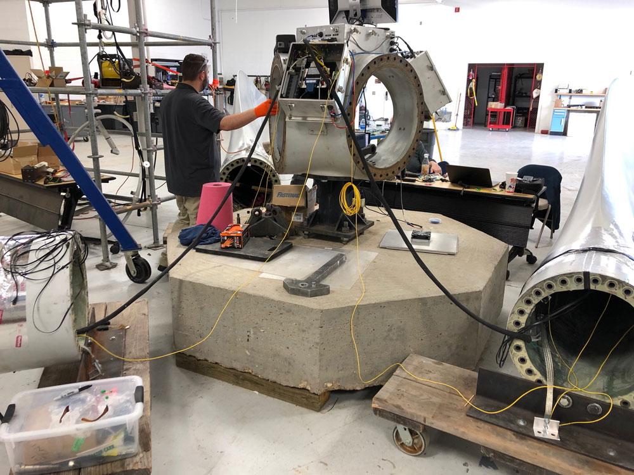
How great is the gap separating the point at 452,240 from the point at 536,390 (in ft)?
4.38

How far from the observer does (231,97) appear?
1231cm

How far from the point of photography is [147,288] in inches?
96.1

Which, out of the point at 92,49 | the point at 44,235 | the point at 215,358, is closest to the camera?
the point at 44,235

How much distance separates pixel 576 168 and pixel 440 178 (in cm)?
525

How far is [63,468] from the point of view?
1657mm

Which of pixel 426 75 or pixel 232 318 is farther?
pixel 426 75

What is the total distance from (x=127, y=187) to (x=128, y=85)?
309cm

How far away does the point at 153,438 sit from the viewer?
216cm

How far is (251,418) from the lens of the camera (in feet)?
7.55

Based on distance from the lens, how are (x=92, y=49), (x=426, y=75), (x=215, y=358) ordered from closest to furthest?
(x=215, y=358)
(x=426, y=75)
(x=92, y=49)

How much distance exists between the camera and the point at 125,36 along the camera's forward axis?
37.0 feet

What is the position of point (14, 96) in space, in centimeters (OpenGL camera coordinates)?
(-144, 67, -231)

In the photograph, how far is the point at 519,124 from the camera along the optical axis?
1575 centimetres

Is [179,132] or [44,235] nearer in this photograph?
[44,235]

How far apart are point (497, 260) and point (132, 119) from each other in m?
3.87

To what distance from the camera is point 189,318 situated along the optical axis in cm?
254

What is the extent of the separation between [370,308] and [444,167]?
3410 millimetres

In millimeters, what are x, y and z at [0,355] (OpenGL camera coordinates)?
(-1203, -450, -1852)

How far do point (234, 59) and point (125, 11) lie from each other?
14.5 feet

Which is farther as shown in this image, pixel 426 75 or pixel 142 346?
pixel 426 75

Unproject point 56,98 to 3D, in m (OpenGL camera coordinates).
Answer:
(-2.64, 1.41, -4.94)

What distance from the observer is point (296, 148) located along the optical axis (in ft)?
9.32
